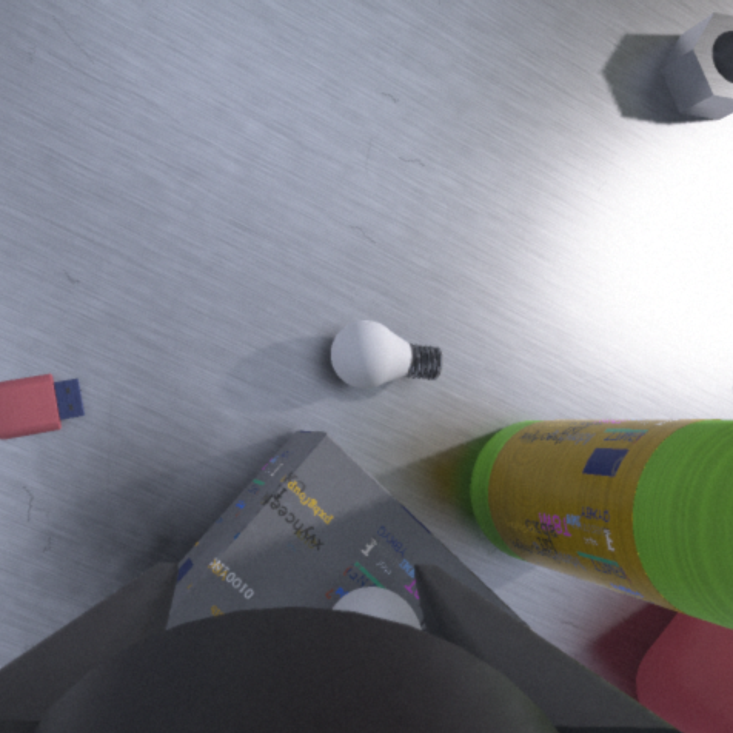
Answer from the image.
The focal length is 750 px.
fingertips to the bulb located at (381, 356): right by 1.3 in, then up by 1.0 in, then forward by 4.5 in
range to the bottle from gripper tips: 4.3 in
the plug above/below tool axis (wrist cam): up by 0.4 in
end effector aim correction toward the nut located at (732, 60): right by 8.0 in, then up by 5.7 in
